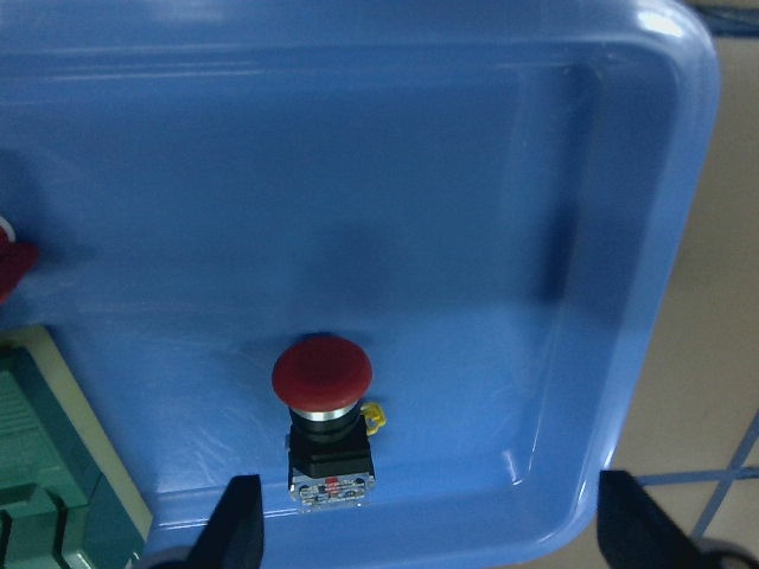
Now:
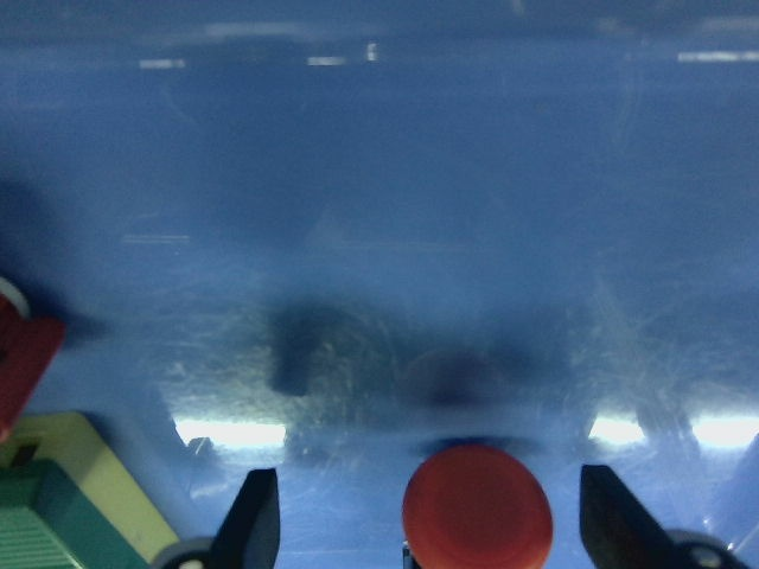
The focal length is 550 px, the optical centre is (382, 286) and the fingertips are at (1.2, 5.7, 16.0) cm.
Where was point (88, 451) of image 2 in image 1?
[48, 354]
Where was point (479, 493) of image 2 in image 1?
[322, 356]
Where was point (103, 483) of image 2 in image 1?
[60, 383]
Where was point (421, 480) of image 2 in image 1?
[284, 358]
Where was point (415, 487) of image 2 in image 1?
[280, 362]
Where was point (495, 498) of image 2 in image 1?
[333, 358]
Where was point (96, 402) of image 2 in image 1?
[52, 317]
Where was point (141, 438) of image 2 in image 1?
[84, 348]
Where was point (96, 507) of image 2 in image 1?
[56, 399]
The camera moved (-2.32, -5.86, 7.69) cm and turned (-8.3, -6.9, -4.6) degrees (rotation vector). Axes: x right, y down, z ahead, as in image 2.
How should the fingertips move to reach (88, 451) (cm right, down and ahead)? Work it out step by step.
Same point in image 1: (48, 354)
Lens distortion: small
Without the rotation = (48, 354) rotated by (8.3, 6.9, 4.6) degrees = (133, 250)
Disparity in y = 250 - 451 = -201 px
Pixels from centre = 250 - 286 = -36 px
Depth = (focal length * move down - pixels from centre * move ahead) / disparity = (550 * (-5.86) - (-36) * 7.69) / (-201) = (-3223 - (-276.84)) / (-201) = -2946.16 / (-201) = 14.7 cm
Right of the camera = (x - centre x) * depth / focal length = (88 - 382) * 14.7 / 550 = -7.9 cm
Down from the camera = (y - centre y) * depth / focal length = (451 - 286) * 14.7 / 550 = 4.4 cm
Offset = (right, down, depth) - fingertips = (-7.9, 4.4, 14.7) - (1.2, 5.7, 16.0) = (-9.1, -1.3, -1.3) cm
Between the fingers? no
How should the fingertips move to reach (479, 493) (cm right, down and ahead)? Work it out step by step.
Same point in image 1: (322, 356)
Lens distortion: small
Without the rotation = (322, 356) rotated by (8.3, 6.9, 4.6) degrees = (387, 273)
Disparity in y = 273 - 493 = -220 px
Pixels from centre = 273 - 286 = -13 px
Depth = (focal length * move down - pixels from centre * move ahead) / disparity = (550 * (-5.86) - (-13) * 7.69) / (-220) = (-3223 - (-99.97)) / (-220) = -3123.03 / (-220) = 14.2 cm
Right of the camera = (x - centre x) * depth / focal length = (479 - 382) * 14.2 / 550 = 2.5 cm
Down from the camera = (y - centre y) * depth / focal length = (493 - 286) * 14.2 / 550 = 5.3 cm
Offset = (right, down, depth) - fingertips = (2.5, 5.3, 14.2) - (1.2, 5.7, 16.0) = (1.3, -0.4, -1.8) cm
Between the fingers? yes
